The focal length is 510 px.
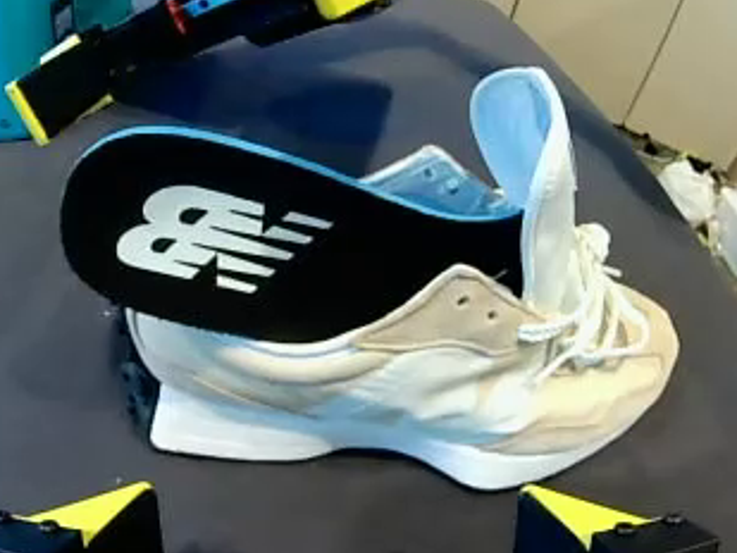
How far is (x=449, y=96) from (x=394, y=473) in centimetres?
42.3

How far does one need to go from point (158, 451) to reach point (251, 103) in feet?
1.084

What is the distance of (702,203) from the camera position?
6.424 feet

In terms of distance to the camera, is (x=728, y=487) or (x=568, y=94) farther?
(x=568, y=94)

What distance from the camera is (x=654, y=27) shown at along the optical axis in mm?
1938

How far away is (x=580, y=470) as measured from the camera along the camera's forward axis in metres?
0.245

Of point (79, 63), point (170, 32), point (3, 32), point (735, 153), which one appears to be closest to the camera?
point (79, 63)

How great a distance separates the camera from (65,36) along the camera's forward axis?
1.245 ft

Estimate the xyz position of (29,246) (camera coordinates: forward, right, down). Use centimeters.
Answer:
(27.2, -21.7, -2.2)

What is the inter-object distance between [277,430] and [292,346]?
61mm

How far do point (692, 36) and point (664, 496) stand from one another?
2622 mm

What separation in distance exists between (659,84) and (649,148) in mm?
411

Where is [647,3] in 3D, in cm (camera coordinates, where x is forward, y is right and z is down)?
(185.4, 132.2, -129.3)

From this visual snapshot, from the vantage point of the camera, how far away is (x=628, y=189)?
475 mm

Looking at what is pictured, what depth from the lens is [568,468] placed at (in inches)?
9.61

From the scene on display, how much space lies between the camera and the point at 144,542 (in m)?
0.088

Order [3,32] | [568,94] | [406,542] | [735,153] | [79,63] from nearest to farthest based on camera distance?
[79,63]
[406,542]
[3,32]
[568,94]
[735,153]

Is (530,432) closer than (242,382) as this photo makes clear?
No

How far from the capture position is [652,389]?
0.781 feet

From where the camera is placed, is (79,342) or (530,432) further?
(79,342)

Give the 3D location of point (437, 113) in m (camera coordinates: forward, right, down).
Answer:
(0.490, 0.071, -0.165)

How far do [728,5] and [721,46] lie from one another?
0.240 m

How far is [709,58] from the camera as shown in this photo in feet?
6.610
